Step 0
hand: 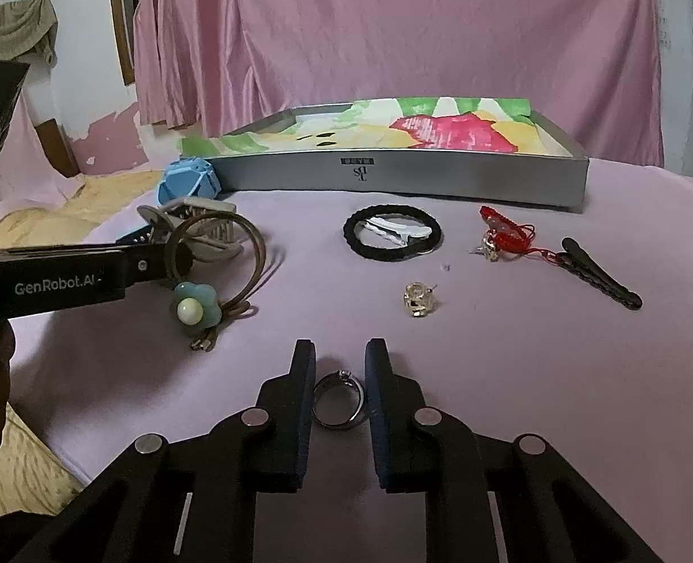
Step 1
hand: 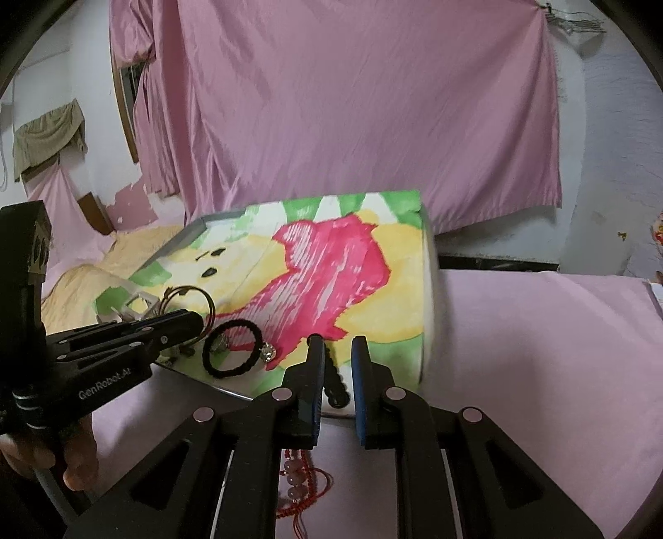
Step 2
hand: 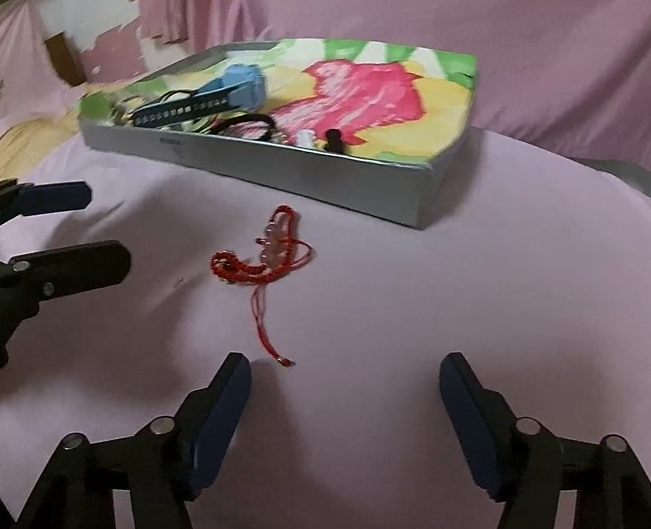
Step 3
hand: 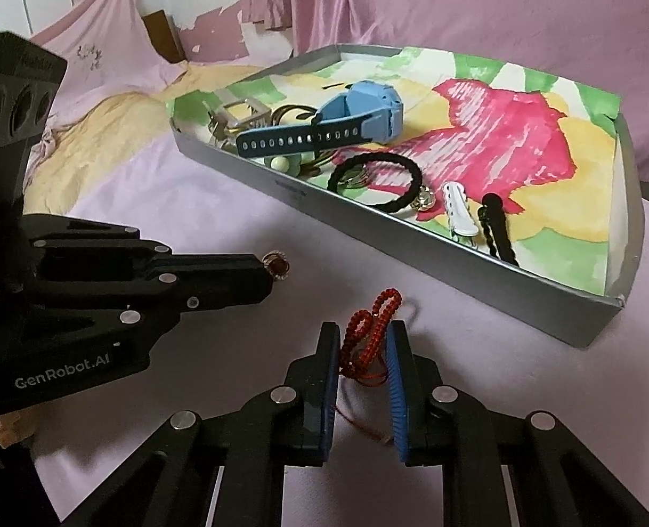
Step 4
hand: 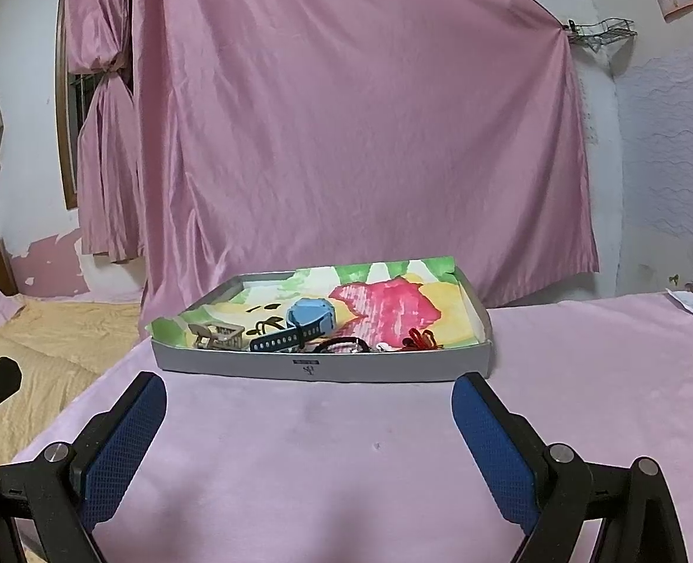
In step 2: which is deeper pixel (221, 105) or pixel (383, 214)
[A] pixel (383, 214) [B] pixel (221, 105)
B
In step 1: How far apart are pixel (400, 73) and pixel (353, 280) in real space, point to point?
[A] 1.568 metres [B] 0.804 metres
B
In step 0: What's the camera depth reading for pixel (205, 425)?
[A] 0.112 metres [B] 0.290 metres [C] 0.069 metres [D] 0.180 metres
A
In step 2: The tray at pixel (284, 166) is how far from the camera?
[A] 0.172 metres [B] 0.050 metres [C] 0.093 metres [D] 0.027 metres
A
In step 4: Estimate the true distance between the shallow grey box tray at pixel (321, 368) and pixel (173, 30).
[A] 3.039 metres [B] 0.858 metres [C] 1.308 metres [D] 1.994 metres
C
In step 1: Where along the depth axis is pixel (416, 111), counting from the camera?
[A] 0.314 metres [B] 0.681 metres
B
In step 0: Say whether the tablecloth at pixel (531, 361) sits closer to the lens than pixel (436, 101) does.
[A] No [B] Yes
B
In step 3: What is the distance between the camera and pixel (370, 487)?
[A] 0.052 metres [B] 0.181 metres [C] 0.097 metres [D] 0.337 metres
C
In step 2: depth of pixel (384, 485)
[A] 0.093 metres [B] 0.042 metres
A
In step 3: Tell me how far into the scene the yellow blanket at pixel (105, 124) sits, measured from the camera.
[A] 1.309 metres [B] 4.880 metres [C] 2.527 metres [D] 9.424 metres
A
